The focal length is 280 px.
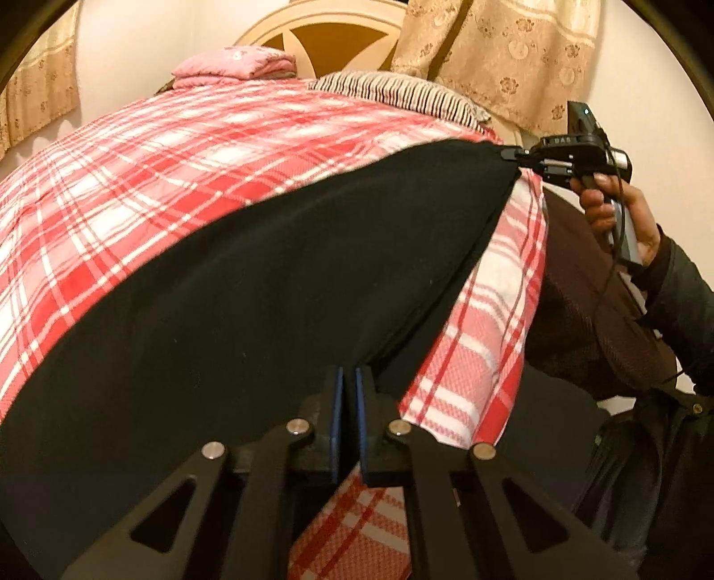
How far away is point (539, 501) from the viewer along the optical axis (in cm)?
4.1

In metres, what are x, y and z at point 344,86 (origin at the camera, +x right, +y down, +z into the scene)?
(-0.016, -0.768, 0.739)

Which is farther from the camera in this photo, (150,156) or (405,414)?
(150,156)

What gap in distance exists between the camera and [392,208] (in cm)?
20.8

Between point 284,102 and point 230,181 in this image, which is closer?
point 230,181

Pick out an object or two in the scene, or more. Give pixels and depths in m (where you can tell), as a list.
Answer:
- red plaid bed cover (147,178): 0.233 m
- striped pillow (401,91): 0.692 m
- headboard (321,40)
- folded pink blanket (232,67)

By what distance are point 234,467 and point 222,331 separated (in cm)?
8.3

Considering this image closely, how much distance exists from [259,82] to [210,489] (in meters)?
1.238

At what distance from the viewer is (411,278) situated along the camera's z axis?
0.580 feet

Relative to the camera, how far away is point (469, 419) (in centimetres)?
14.2

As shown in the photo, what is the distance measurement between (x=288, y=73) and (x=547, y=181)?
4.490 ft

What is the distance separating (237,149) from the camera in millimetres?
298

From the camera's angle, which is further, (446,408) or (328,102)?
(328,102)

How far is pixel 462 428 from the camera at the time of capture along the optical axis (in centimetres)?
13.8

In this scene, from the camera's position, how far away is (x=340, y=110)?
0.550 meters

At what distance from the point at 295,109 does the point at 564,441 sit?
28.63 inches

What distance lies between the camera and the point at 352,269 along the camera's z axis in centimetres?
17.0

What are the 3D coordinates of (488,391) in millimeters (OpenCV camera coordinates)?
(94, 58, 159)
